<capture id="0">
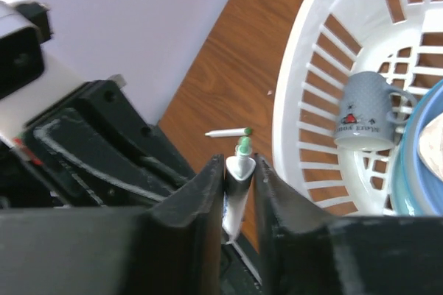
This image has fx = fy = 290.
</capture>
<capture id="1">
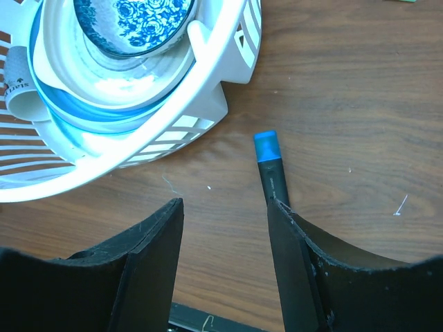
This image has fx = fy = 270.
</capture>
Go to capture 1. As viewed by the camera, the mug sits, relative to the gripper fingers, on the left.
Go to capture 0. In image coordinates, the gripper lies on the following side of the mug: left.
